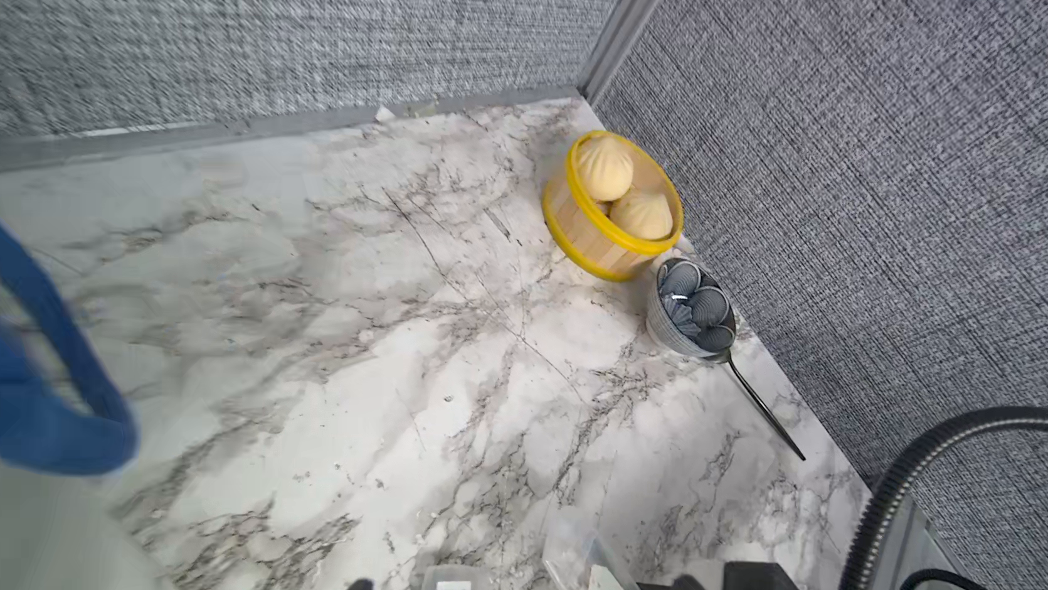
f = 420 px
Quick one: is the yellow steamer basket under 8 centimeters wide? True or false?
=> false
